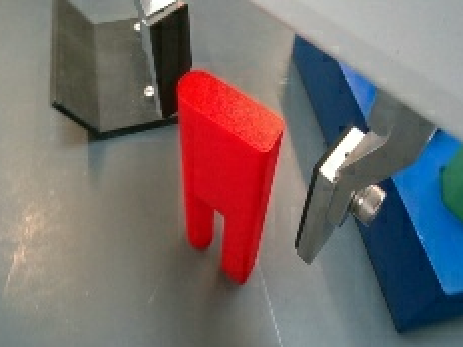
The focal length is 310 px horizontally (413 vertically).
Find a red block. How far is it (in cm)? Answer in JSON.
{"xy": [231, 143], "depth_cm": 14.2}
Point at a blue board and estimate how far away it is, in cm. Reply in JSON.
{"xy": [427, 263], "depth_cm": 17.5}
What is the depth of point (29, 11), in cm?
33.5
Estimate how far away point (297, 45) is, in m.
0.308
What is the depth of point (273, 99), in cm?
29.5
